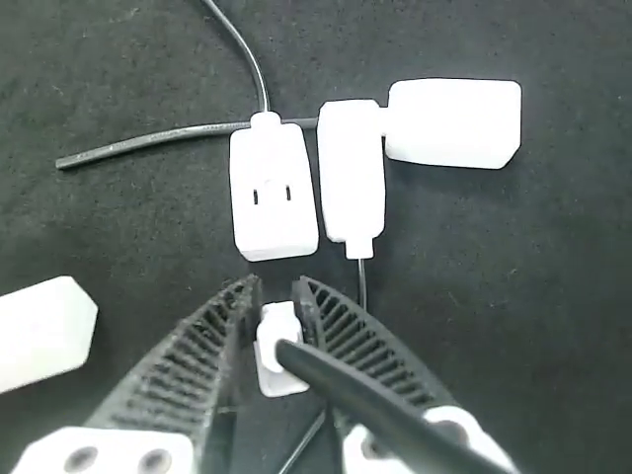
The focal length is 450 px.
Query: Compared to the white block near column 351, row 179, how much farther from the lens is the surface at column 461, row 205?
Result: 0.025 m
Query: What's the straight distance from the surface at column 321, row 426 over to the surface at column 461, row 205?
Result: 0.101 m
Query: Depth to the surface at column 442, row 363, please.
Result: 0.168 m
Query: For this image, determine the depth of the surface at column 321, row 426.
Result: 0.163 m
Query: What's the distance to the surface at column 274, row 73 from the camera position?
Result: 0.194 m
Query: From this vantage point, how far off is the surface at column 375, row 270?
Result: 0.176 m
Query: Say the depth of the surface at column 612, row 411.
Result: 0.165 m
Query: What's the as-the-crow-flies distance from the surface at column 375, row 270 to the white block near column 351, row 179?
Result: 0.041 m
